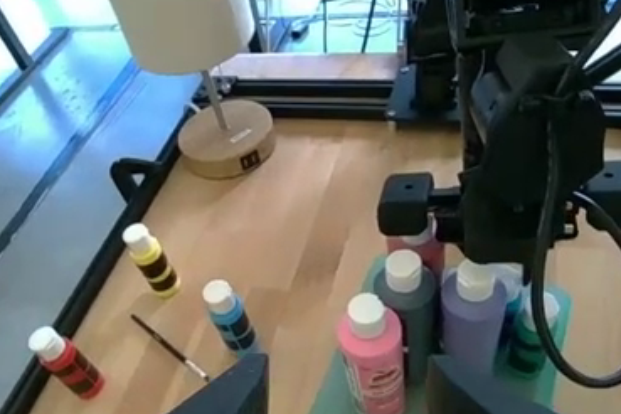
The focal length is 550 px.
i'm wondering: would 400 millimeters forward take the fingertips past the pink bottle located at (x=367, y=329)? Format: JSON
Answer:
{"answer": true}
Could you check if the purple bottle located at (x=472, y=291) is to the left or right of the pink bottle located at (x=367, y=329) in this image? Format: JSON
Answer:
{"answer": "right"}
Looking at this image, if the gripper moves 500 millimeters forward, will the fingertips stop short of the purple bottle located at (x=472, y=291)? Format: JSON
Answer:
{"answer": false}
